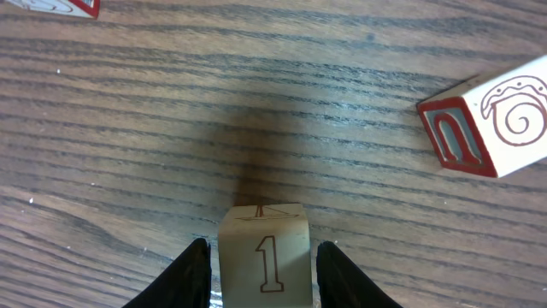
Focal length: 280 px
1. distance gripper fingertips→the numbered cube at x=265, y=257?
Approx. 0.4 in
